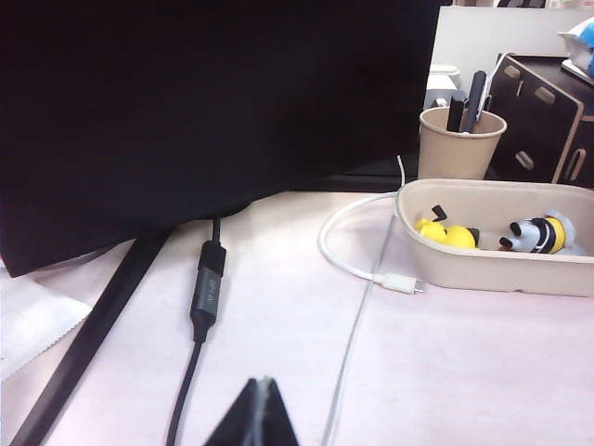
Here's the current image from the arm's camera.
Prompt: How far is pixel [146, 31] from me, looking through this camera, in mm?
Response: 245 millimetres

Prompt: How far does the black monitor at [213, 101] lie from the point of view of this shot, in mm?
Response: 289 millimetres

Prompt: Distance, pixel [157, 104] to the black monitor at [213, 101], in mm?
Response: 38 millimetres

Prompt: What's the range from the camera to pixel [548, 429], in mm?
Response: 235 millimetres

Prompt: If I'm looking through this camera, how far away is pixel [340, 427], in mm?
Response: 236 millimetres

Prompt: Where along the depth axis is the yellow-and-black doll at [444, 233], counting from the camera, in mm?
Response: 345 millimetres

